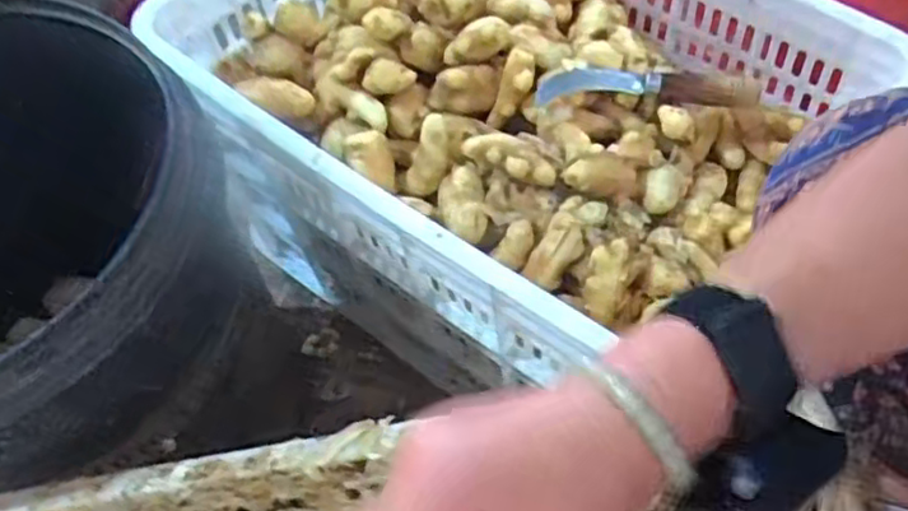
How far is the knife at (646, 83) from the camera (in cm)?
64.9
